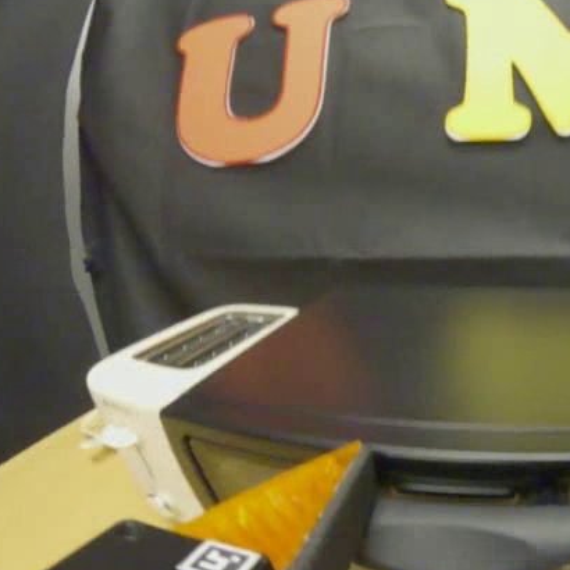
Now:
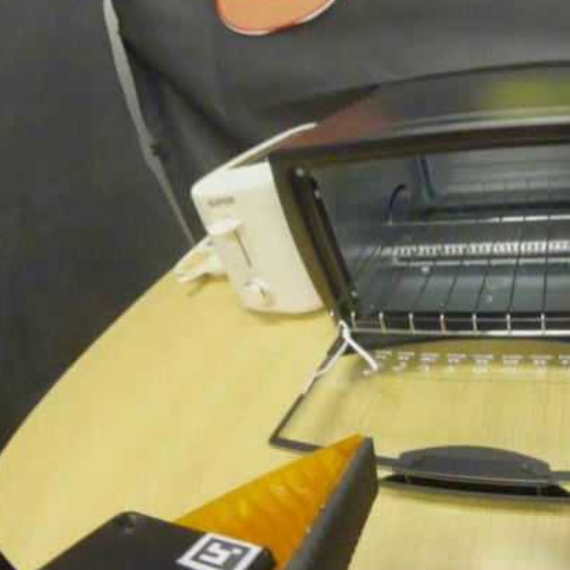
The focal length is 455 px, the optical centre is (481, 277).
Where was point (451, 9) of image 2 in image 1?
[427, 174]
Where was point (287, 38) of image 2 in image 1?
[241, 178]
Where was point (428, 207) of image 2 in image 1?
hidden
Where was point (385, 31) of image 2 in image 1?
[348, 191]
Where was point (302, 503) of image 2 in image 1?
on the gripper
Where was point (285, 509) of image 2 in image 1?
on the gripper
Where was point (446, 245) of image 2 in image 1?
hidden
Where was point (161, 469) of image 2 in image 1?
out of view
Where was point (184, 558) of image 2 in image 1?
on the gripper
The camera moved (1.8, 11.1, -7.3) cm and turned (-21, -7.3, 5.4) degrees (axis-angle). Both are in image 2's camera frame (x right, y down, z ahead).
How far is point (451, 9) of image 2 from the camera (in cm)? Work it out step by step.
Same point in image 1: (427, 174)
Lens distortion: too large to triangulate
Estimated depth: about 56.9 cm
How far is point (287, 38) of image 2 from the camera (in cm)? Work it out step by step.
Same point in image 1: (241, 178)
Lens distortion: too large to triangulate
Estimated depth: about 61.2 cm
